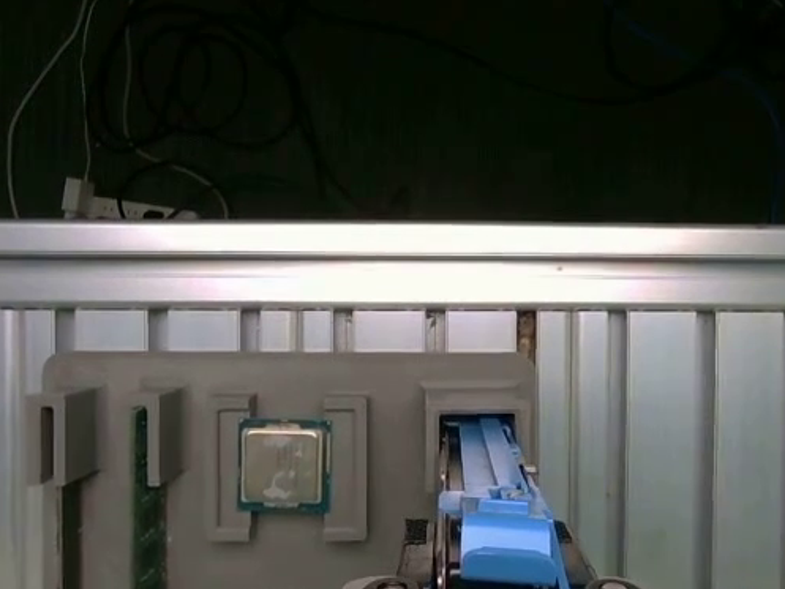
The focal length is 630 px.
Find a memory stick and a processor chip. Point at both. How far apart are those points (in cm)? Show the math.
Memory stick: at (142, 536), depth: about 24.3 cm
Processor chip: at (281, 466), depth: about 25.3 cm
Offset in the image plane: about 5.8 cm
Depth offset = 25.3 - 24.3 = 1.0 cm
Straight-line distance = sqrt(offset in the image plane^2 + depth offset^2) = sqrt(5.8^2 + 1.0^2) = 5.9 cm
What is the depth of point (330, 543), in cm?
26.6
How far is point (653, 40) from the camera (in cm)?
111.2
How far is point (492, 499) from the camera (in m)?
0.14
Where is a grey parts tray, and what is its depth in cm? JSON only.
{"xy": [184, 378], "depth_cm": 26.3}
